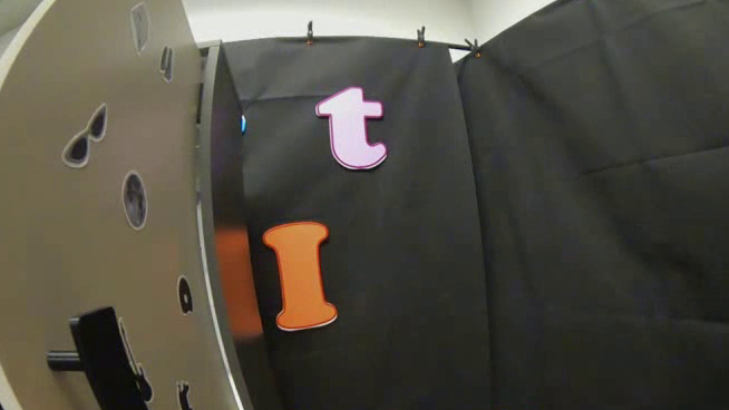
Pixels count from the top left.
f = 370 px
the surface at (231,391) camera range: 15 centimetres
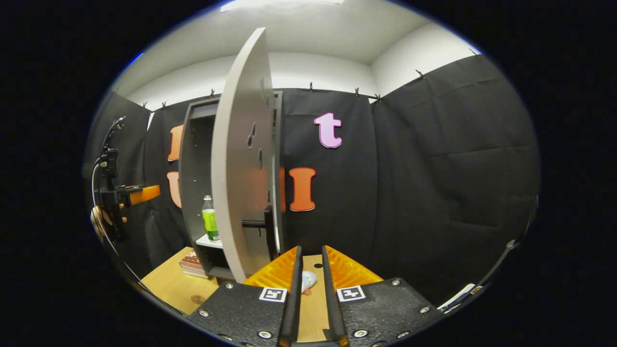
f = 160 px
the surface at (202,178) camera range: 22 centimetres
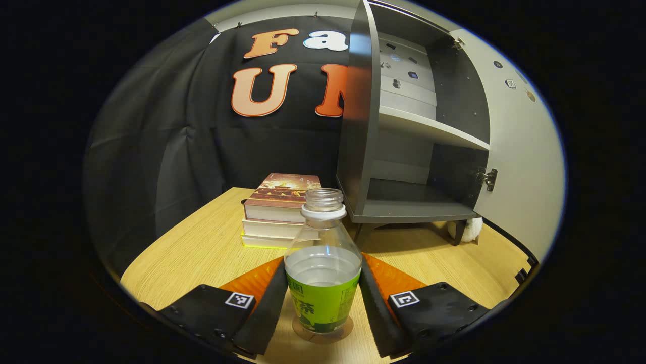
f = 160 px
the surface at (364,236) camera range: 32 centimetres
